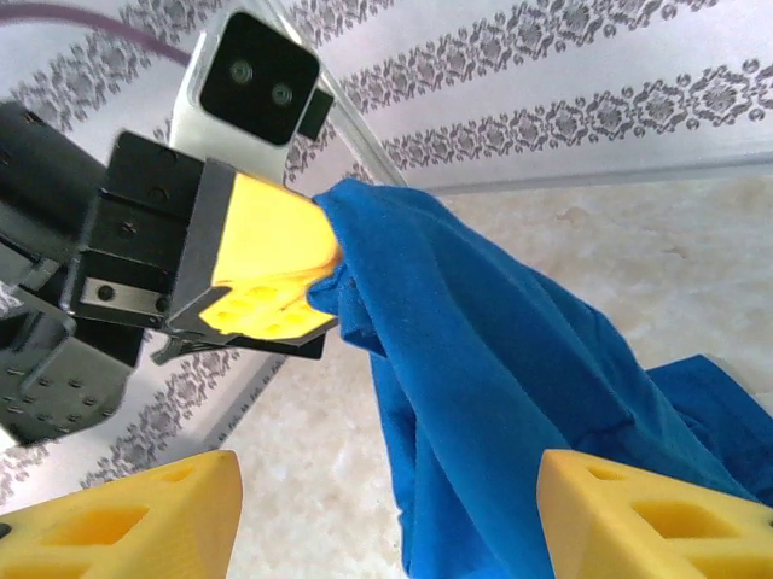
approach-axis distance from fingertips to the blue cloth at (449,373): 1.0in
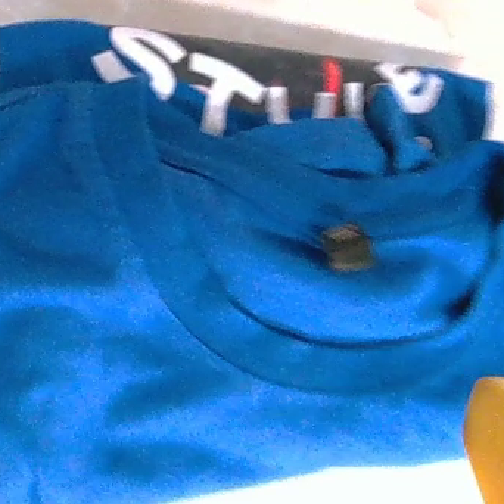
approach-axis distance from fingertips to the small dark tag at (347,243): 3.3in
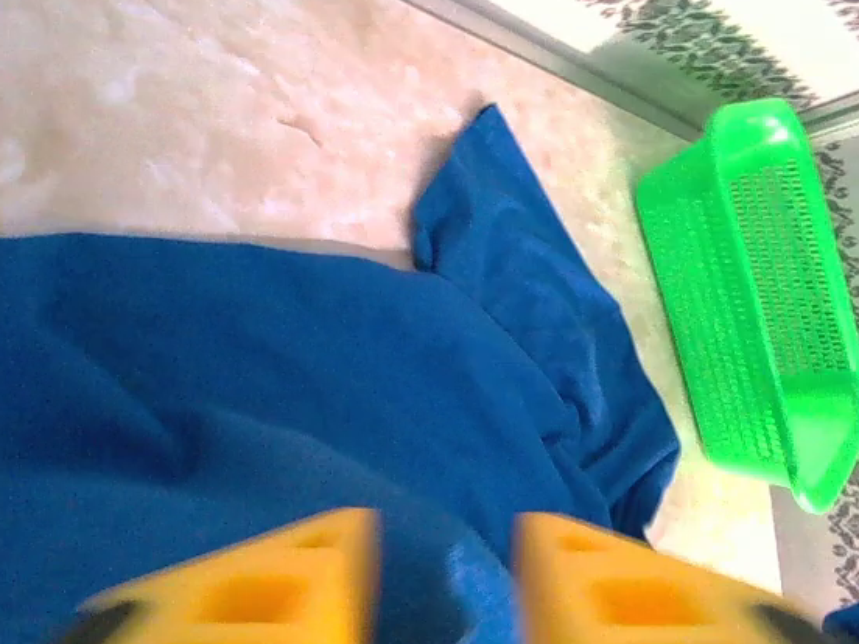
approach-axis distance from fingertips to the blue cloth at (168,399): 6.1in
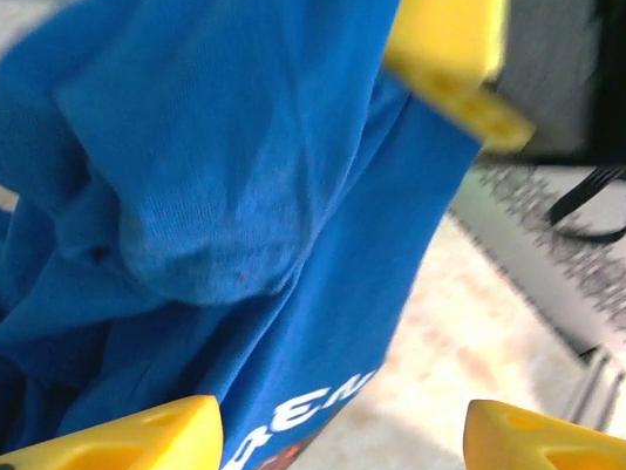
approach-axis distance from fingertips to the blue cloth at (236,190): 0.8in
